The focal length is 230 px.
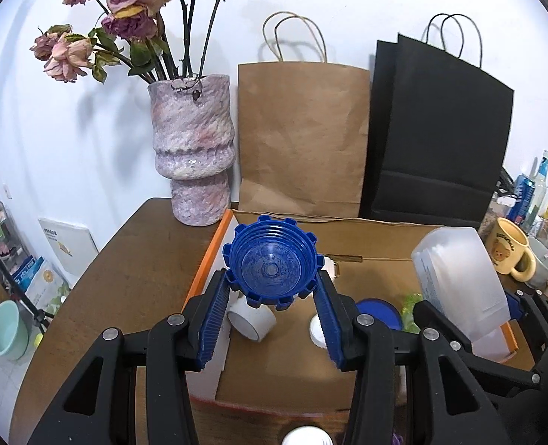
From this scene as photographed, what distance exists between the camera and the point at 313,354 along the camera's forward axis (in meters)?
0.202

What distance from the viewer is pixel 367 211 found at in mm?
338

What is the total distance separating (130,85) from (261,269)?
1.523ft

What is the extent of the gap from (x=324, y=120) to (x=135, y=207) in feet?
1.568

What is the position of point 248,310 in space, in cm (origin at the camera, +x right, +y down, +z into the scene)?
(-2.3, 8.0, 19.8)

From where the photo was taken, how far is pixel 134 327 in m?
0.209

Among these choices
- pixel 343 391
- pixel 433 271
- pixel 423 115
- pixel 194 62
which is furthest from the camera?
pixel 194 62

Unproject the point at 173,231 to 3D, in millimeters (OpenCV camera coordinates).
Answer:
(-167, 16, 360)

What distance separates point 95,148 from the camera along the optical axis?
1.366 feet

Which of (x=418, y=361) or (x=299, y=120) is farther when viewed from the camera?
(x=299, y=120)

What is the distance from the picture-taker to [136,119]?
377 mm

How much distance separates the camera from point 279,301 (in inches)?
4.04

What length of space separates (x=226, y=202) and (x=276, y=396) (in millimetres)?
304

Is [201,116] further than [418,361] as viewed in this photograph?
Yes

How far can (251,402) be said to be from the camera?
0.158 meters

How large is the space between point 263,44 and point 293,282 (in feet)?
1.199

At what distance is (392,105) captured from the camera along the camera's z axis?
0.239 metres

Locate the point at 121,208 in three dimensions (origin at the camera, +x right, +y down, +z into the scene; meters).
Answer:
(-0.399, -0.035, 0.509)

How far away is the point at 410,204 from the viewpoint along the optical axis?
30.8cm

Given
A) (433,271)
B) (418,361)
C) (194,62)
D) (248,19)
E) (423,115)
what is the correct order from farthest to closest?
1. (194,62)
2. (248,19)
3. (423,115)
4. (433,271)
5. (418,361)

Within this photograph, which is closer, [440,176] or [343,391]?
[343,391]

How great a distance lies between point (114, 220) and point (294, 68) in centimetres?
58.7

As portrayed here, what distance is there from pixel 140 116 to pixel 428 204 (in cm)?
55.2
